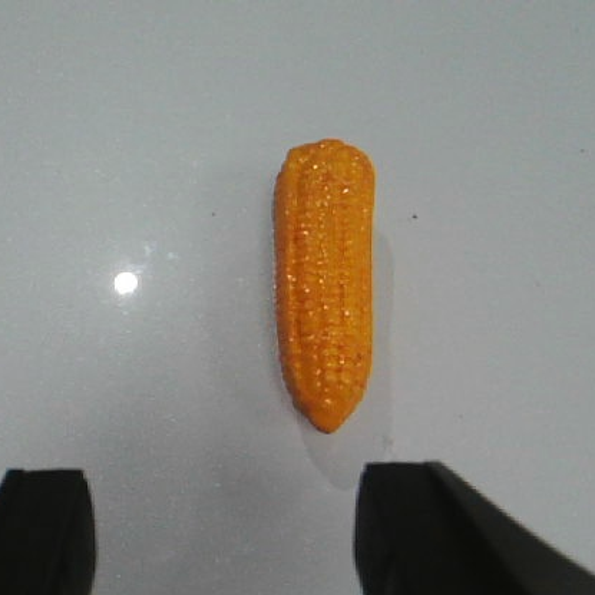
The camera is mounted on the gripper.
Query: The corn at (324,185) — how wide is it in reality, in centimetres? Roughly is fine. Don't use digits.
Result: four centimetres
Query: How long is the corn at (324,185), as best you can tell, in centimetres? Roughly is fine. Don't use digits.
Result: thirteen centimetres
